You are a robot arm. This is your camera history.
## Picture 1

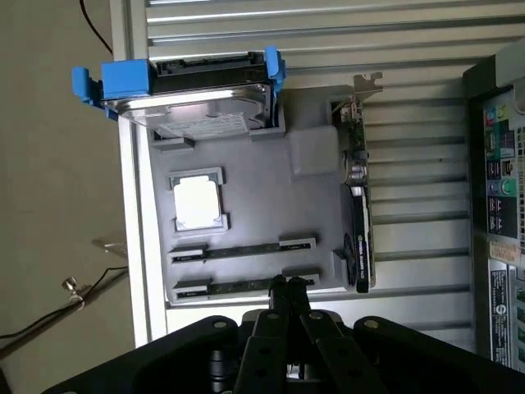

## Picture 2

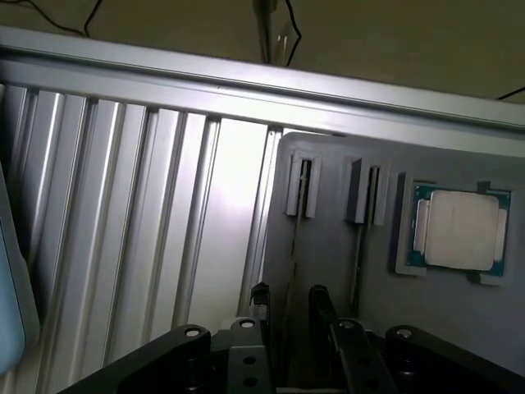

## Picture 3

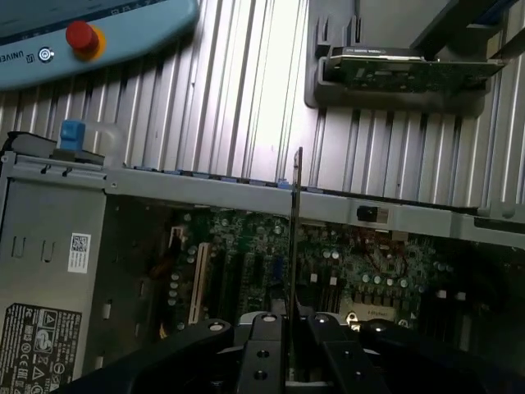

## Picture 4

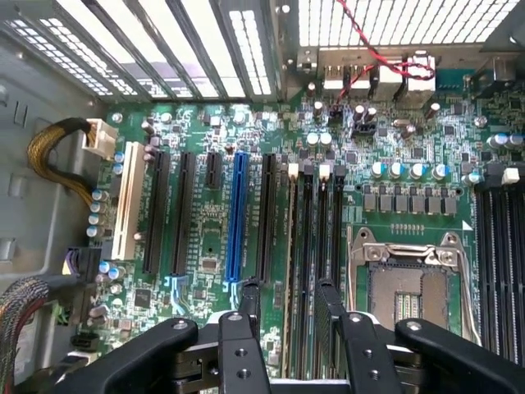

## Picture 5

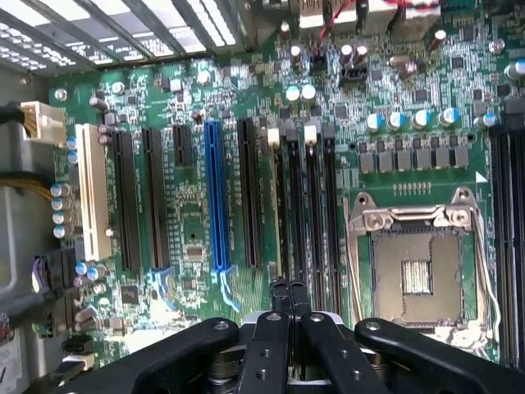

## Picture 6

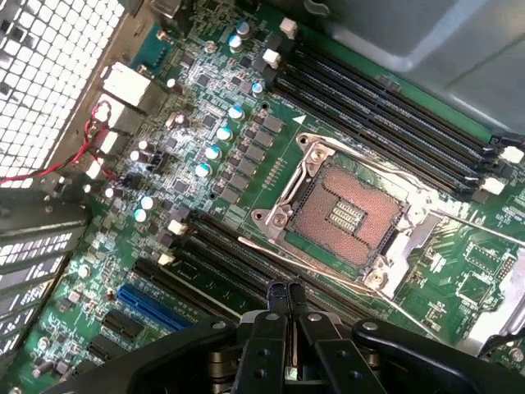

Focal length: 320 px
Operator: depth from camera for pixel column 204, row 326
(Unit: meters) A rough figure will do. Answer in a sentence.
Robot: It's roughly 0.10 metres from the lens.
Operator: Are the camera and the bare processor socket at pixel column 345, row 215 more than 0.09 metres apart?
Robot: Yes.
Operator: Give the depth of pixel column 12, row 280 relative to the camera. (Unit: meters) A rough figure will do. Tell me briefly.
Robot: Roughly 0.18 metres.
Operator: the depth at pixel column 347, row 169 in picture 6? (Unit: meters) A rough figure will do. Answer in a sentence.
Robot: It's 0.20 metres away.
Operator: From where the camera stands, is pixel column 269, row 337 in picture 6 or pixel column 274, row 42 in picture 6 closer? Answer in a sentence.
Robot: Pixel column 269, row 337 in picture 6 sits closer.
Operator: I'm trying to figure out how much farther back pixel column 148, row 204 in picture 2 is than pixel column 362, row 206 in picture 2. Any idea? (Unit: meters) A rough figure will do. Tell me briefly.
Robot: About 0.03 metres.
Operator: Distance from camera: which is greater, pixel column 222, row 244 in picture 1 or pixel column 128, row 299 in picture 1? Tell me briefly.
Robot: Pixel column 128, row 299 in picture 1, I'd say.
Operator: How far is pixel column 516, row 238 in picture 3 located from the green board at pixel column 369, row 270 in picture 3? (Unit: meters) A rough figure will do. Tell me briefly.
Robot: Around 0.15 metres.
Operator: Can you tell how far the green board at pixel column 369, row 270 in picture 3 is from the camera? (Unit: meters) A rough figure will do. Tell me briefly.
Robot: Estimated at 0.35 metres.
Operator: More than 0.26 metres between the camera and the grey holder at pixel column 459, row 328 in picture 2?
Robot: No.
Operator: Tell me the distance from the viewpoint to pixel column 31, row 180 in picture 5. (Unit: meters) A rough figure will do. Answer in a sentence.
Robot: That's 0.20 metres.
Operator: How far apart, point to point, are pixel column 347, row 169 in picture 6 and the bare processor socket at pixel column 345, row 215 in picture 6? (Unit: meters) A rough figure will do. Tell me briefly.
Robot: roughly 0.03 metres
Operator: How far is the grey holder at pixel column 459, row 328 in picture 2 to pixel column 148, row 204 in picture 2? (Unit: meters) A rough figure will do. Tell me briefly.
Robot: Looks like 0.20 metres.
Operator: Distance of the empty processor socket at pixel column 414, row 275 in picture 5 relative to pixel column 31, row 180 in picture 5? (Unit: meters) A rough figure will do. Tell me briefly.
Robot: roughly 0.24 metres
